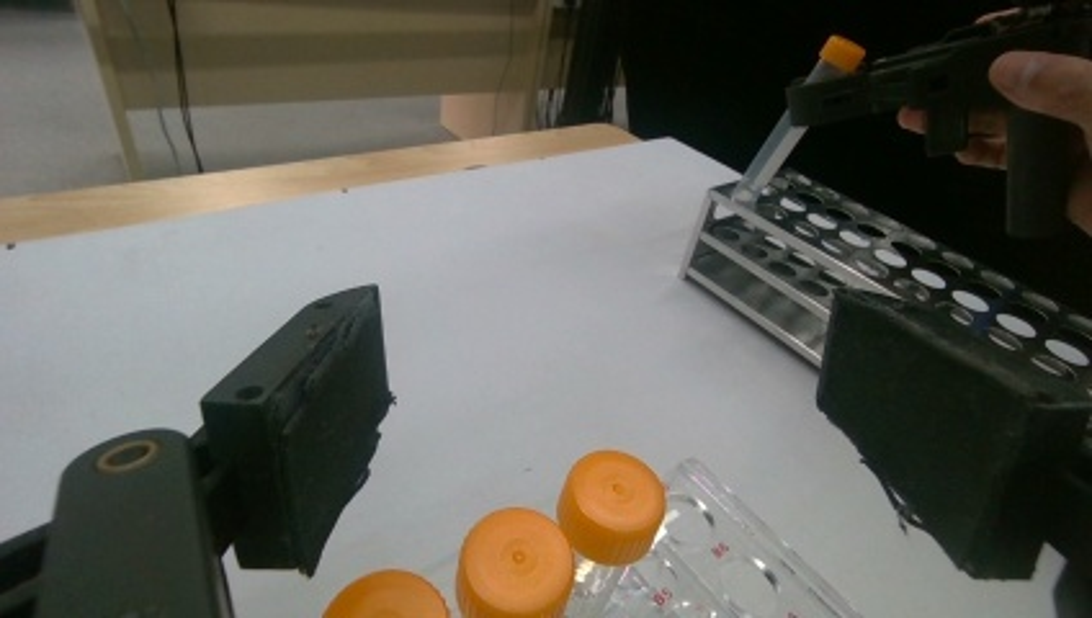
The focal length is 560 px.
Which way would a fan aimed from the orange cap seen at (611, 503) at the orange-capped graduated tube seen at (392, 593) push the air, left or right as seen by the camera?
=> Left
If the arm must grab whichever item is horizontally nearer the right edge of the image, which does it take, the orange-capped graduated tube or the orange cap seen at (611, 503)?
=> The orange cap
